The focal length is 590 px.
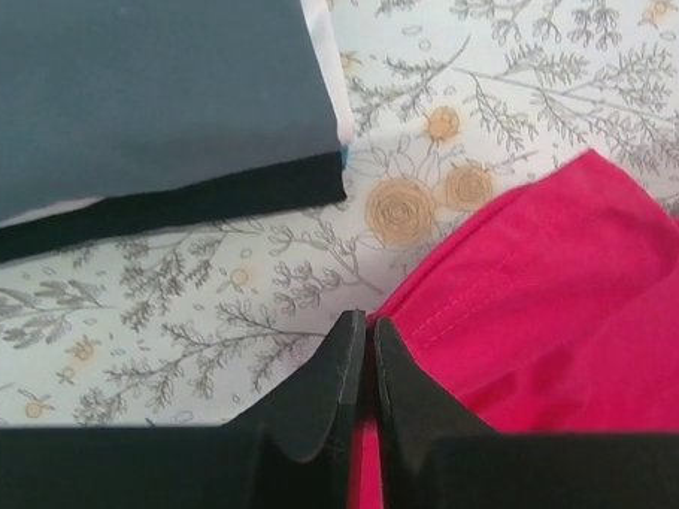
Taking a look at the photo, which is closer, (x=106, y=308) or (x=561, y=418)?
(x=561, y=418)

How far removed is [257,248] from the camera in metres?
0.331

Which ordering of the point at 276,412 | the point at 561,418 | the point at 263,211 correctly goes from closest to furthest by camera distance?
the point at 276,412
the point at 561,418
the point at 263,211

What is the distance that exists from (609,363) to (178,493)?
0.298 meters

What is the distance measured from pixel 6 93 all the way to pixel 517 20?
0.874 feet

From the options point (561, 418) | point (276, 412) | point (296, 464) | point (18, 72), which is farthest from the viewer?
point (561, 418)

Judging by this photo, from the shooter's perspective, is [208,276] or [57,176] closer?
[57,176]

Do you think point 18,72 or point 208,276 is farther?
point 208,276

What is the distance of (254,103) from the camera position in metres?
0.258

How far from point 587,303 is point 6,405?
12.47 inches

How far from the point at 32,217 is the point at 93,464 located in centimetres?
29.3

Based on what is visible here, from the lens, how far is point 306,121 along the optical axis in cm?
26.1

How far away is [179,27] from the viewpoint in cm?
25.9

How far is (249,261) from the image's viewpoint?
0.330 m

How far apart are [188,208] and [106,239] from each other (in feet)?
0.190

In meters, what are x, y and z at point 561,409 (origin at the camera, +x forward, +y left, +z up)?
(0.281, -0.109, -0.076)

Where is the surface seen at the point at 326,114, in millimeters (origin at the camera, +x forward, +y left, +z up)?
(262, 6, 63)

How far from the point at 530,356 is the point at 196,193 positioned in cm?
18.9

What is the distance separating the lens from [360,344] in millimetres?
119

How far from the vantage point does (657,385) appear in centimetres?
29.2

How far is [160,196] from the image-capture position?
30.5 cm

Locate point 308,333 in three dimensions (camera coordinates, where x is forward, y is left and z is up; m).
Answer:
(0.326, 0.017, -0.044)

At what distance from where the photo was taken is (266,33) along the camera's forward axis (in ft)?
0.859
